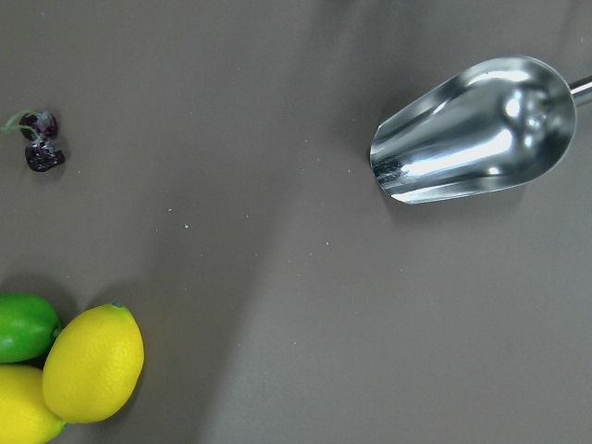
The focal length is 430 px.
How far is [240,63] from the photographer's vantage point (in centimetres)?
35.4

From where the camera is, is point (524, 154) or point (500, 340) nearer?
point (524, 154)

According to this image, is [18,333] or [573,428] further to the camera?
[573,428]

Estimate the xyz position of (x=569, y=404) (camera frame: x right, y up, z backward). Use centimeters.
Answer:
(22.1, -15.0, -34.6)

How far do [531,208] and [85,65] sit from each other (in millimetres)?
387

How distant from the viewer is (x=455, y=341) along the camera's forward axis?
1.144 ft

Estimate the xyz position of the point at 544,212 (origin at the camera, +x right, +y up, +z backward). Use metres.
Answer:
(0.201, 0.007, -0.348)

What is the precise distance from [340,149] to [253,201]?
0.083 meters

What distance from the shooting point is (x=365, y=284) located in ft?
1.150

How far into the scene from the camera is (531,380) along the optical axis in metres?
0.347

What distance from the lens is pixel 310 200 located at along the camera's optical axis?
35.2 centimetres

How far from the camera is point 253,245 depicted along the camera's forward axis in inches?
13.87

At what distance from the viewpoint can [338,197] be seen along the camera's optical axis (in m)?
0.351

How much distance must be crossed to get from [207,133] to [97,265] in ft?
0.466

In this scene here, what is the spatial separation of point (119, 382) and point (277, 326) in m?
0.124

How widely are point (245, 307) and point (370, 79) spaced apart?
8.44 inches

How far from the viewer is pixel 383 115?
0.352 metres

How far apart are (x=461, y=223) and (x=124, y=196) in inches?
10.95

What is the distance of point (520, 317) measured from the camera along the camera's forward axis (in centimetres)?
34.8

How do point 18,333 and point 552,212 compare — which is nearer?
point 18,333

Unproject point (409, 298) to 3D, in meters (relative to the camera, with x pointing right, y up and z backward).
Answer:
(0.092, -0.064, -0.350)
